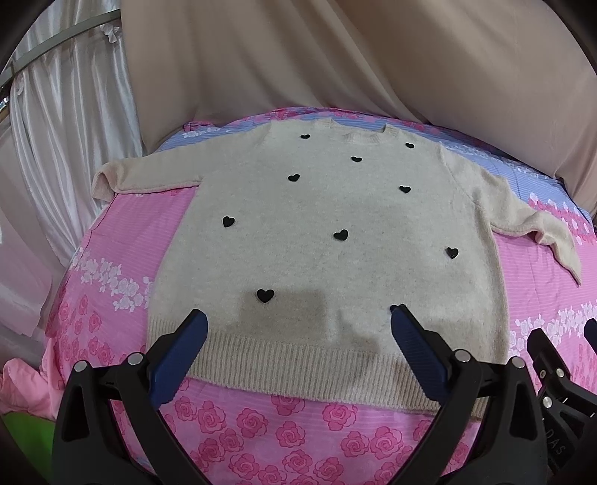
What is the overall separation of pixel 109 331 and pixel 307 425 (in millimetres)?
307

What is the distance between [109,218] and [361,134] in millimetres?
586

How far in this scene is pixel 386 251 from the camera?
283mm

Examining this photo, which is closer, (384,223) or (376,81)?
(384,223)

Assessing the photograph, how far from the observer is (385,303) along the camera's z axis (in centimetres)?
24.3

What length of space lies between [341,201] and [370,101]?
0.361 metres

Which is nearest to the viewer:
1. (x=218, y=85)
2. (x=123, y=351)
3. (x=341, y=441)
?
(x=341, y=441)

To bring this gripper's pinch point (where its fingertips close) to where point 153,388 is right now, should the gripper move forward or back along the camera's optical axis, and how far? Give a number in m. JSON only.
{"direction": "back", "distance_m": 0.071}

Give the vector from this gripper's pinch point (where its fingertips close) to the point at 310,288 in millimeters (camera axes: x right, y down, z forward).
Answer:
(15, 15, 129)

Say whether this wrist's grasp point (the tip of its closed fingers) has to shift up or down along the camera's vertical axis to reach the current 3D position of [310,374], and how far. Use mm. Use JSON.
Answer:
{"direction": "down", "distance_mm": 96}

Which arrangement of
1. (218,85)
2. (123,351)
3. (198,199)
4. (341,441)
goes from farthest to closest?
(218,85), (198,199), (123,351), (341,441)

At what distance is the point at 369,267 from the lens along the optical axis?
0.889ft

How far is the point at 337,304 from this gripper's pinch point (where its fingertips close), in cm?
12.8

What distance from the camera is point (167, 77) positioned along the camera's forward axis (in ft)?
1.346

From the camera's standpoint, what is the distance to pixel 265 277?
0.887ft

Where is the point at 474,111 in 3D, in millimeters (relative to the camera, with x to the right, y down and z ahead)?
(421, -317, 358)

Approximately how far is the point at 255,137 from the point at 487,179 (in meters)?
0.526

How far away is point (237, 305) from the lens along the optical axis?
0.833 feet

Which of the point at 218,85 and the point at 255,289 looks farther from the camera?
the point at 218,85

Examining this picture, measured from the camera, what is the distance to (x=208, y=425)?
7.17 inches

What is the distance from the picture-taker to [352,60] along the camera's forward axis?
0.383 metres

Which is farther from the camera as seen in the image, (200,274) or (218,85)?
(218,85)

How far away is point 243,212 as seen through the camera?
34.0 cm

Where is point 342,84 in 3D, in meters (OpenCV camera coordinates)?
(0.109, -0.395, 0.460)

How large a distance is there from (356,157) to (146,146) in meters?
0.556

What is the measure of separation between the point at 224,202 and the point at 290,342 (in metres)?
0.241

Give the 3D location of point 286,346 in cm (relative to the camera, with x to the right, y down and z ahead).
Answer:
(-1.2, 10.5, 22.4)
